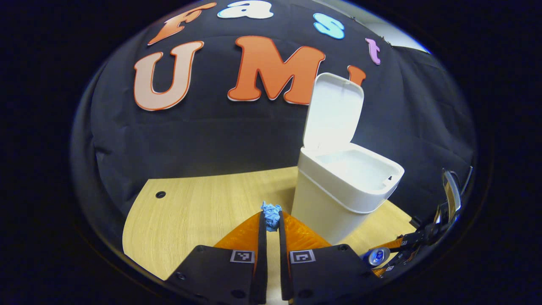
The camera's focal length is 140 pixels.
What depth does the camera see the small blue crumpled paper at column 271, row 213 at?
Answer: about 12.4 centimeters
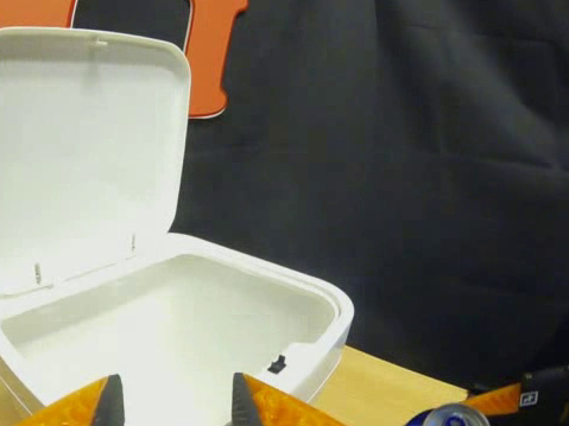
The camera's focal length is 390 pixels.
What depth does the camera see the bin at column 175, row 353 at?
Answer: about 33.4 centimeters
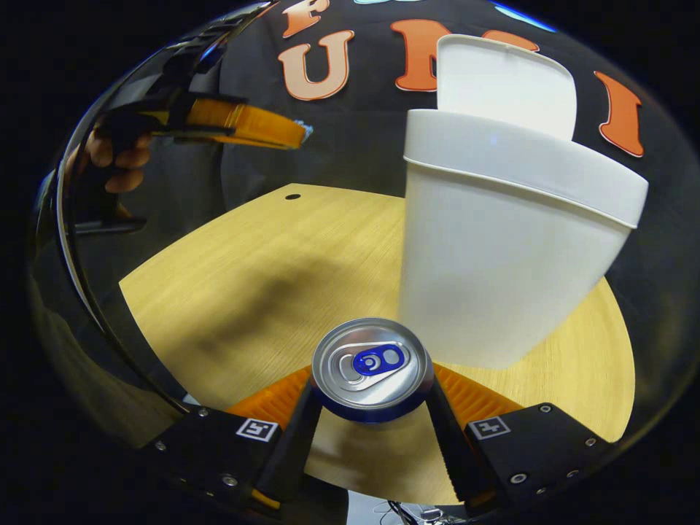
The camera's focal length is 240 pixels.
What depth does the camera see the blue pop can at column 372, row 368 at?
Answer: about 11.2 centimeters
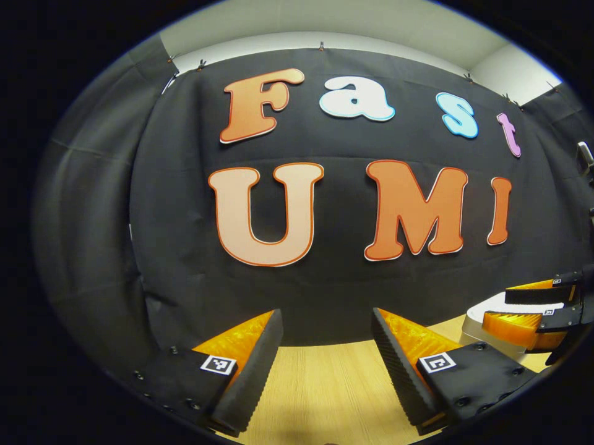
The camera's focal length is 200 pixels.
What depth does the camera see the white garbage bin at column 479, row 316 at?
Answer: about 21.2 centimeters
